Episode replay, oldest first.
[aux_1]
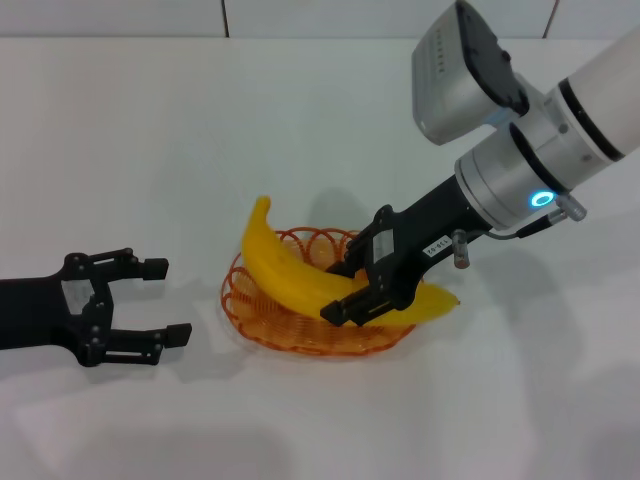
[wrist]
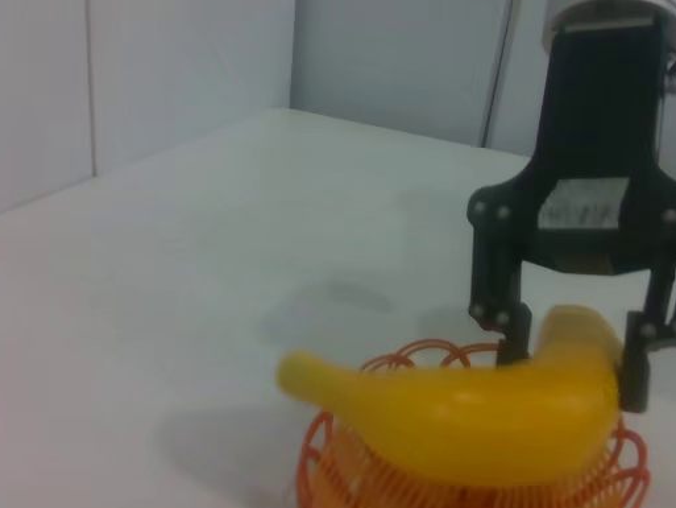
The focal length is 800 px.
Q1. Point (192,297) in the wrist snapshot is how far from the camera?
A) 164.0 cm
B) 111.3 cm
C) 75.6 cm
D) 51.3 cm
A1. D)

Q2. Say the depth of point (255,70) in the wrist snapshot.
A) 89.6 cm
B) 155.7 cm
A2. A)

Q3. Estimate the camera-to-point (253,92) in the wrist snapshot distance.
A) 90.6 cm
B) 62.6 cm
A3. A)

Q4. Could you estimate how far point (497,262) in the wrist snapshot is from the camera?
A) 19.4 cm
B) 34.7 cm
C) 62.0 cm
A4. B)

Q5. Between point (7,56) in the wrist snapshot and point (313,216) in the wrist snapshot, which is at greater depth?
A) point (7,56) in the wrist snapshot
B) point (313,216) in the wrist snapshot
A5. B)

